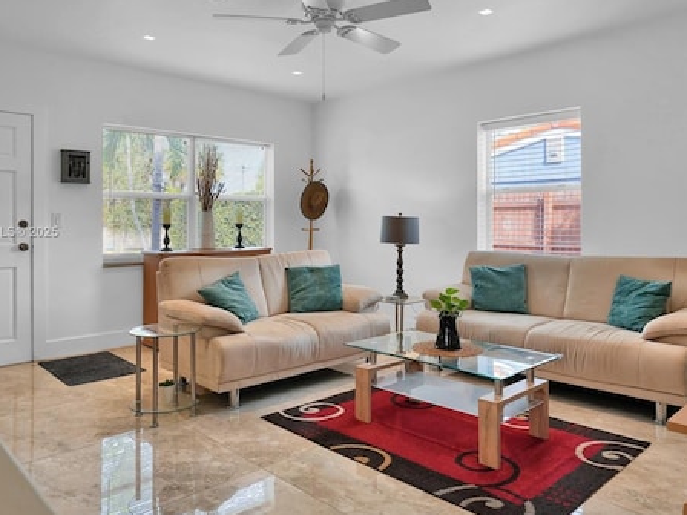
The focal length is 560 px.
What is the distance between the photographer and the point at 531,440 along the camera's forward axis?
120 inches

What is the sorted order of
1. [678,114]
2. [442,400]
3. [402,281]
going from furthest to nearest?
[402,281], [678,114], [442,400]

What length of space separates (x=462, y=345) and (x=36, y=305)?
144 inches

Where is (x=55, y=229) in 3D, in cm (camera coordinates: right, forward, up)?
(-253, 493, 25)

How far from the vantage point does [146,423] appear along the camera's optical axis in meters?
3.35

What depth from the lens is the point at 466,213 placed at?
210 inches

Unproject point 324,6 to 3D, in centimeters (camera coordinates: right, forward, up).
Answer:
(-11, 317, 145)

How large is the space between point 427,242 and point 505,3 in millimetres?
2546

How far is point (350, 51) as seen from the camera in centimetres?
478

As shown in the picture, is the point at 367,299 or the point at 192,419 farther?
the point at 367,299

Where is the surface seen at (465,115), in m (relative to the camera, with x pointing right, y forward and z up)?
(1.18, 5.31, 1.37)

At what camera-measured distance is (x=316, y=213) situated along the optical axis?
21.3 feet

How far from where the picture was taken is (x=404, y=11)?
3.03m

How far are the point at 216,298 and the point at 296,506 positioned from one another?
185 centimetres

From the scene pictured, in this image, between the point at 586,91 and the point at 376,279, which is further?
the point at 376,279

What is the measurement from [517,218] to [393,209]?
1.42 m

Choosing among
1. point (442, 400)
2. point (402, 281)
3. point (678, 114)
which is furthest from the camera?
point (402, 281)

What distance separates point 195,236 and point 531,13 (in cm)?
389

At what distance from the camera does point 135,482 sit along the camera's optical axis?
2618 millimetres

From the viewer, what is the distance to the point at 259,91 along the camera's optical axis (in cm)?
613

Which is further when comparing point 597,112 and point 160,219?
point 160,219

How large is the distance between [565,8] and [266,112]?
3.54 m

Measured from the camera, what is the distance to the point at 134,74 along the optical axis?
17.4ft
